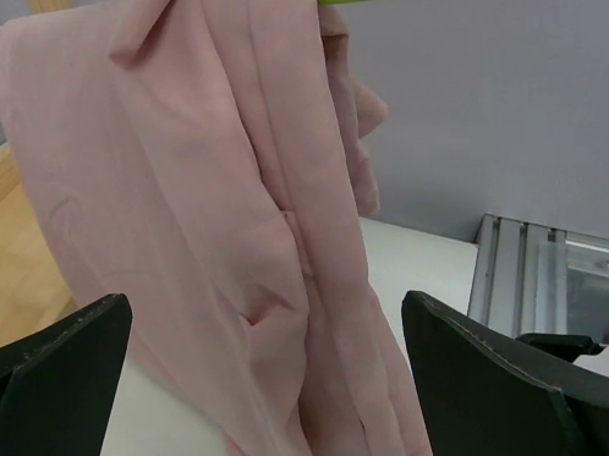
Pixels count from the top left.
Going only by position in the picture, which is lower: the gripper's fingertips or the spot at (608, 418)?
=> In the picture, the spot at (608, 418) appears lower than the gripper's fingertips.
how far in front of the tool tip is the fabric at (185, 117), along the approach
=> About 5.7 centimetres along the axis.
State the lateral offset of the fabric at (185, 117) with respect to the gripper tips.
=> Best guess: 2.7 centimetres to the left.
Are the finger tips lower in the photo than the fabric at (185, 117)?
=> Yes.
